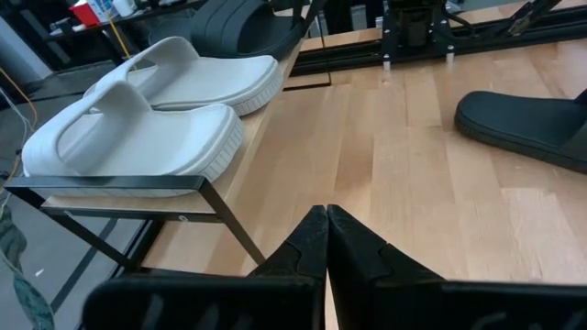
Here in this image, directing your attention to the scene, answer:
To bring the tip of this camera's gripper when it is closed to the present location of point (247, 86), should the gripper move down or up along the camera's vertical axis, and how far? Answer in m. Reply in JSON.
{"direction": "up", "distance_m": 0.092}

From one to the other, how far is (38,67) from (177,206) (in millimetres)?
5038

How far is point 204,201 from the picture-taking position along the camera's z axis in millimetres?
209

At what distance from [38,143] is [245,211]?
231 mm

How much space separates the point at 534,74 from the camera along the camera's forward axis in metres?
0.443

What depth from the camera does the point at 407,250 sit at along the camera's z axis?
1.011 feet

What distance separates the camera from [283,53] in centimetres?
33.2

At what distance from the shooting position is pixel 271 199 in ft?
1.332

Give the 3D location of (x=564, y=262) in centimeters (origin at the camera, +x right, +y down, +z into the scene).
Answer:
(24.0, 8.5, 26.3)

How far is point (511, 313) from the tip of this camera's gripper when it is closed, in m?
0.076

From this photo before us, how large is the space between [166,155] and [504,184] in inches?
13.80

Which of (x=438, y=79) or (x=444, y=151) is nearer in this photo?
(x=444, y=151)

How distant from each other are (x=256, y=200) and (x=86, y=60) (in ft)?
14.742

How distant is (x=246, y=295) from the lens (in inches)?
1.34

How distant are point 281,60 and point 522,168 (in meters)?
0.306

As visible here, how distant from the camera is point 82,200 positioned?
0.817 ft

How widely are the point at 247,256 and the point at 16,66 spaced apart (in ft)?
16.090

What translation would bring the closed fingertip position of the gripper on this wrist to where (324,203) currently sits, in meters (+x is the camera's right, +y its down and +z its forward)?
(0.026, 0.025, 0.270)

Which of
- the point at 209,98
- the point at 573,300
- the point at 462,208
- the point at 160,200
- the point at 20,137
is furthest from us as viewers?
the point at 20,137

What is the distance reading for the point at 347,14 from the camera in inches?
32.83

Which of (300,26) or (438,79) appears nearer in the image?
(300,26)

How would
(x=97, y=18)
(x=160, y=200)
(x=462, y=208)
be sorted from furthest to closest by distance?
(x=97, y=18), (x=462, y=208), (x=160, y=200)

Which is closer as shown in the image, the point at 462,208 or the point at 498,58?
the point at 462,208

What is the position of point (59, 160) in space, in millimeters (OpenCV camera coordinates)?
(-188, -6, 232)

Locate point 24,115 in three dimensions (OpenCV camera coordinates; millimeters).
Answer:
(-3033, -593, 3276)

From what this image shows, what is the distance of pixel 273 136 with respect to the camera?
1.654 ft

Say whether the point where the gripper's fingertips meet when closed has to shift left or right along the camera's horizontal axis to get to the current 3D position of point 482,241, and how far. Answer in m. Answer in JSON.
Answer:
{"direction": "right", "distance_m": 0.177}
